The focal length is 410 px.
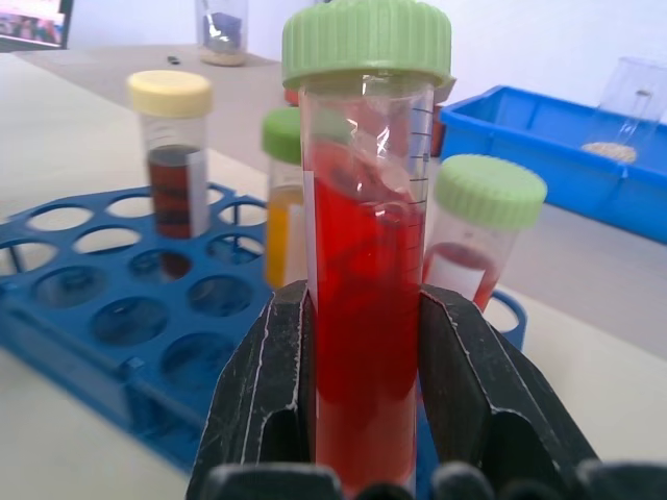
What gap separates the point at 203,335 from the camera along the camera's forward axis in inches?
6.25

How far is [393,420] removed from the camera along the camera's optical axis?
0.093 meters

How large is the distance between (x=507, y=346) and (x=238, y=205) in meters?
0.198

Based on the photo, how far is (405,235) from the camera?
0.268 ft

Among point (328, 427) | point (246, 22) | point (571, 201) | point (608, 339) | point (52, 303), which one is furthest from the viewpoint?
point (246, 22)

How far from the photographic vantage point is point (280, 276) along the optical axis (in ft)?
0.599

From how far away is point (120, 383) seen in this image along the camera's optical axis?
140mm

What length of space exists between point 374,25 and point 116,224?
0.612ft

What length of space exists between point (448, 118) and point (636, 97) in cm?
20.9

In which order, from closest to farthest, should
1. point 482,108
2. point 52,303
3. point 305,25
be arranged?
point 305,25, point 52,303, point 482,108

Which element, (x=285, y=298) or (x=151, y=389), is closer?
(x=285, y=298)

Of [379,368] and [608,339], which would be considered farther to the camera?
[608,339]

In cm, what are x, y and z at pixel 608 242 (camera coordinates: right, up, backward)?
(24.0, 0.6, -34.9)

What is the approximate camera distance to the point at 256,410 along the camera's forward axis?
0.057 metres

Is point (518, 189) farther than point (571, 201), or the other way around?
point (571, 201)

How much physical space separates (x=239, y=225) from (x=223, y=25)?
623 mm

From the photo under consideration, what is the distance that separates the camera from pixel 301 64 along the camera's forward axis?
0.239ft

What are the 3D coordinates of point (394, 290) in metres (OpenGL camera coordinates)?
(0.013, -0.008, -0.083)

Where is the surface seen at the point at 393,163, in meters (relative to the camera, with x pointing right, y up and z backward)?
(0.012, 0.016, -0.078)

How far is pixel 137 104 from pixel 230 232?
7.5cm

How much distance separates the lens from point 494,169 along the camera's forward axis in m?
0.138

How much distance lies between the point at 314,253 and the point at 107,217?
6.78 inches

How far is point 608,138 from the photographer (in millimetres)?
462
